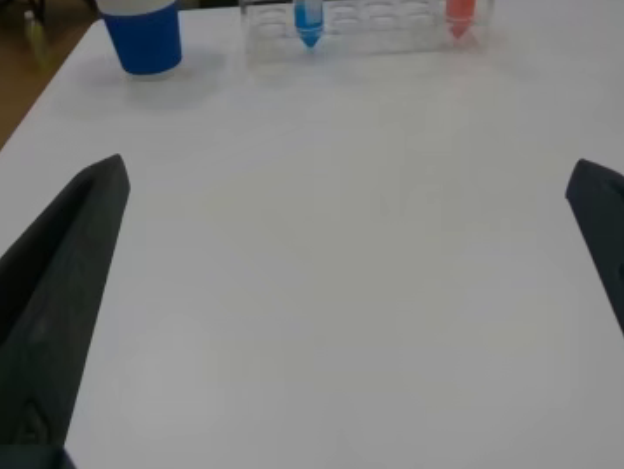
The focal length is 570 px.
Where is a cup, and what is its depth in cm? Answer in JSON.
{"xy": [152, 46], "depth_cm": 52.0}
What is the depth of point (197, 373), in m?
0.286
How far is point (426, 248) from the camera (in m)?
0.345
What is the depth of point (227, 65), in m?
0.556
